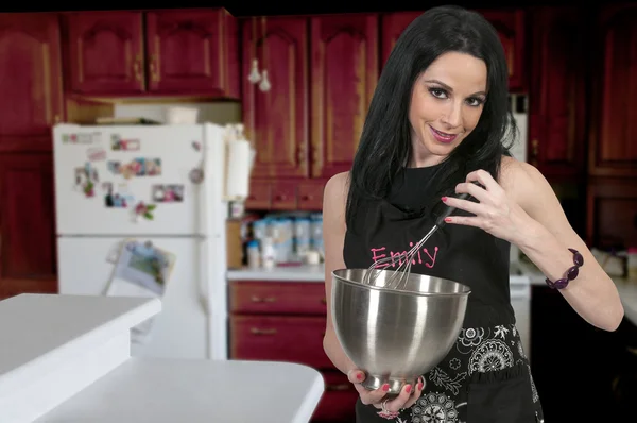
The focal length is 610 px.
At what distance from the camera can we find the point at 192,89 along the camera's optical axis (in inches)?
116

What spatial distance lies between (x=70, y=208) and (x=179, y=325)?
2.39ft

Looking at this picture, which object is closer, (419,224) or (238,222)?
(419,224)

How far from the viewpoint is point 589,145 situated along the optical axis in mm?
2816

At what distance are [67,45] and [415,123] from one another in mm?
2533

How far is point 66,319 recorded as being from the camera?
109 cm

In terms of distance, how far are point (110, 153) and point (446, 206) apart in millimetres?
2113

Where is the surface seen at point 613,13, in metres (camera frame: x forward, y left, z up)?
(2.73, -1.32, 0.89)

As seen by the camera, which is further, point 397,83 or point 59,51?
point 59,51

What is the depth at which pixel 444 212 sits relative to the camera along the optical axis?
0.92 meters

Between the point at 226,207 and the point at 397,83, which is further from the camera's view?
the point at 226,207

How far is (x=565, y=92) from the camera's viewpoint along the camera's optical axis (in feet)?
9.45

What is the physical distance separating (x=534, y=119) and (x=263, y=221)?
1399 mm

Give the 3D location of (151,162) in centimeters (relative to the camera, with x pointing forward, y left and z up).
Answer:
(270, 74, 22)

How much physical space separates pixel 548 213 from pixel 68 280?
2.43m

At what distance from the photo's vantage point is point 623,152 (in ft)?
9.09

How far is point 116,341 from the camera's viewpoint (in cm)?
123

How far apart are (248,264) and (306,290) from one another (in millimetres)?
336

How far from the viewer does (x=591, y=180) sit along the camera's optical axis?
9.29ft

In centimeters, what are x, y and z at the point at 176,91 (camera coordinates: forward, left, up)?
(295, 69, 58)

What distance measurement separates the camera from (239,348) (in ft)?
9.46
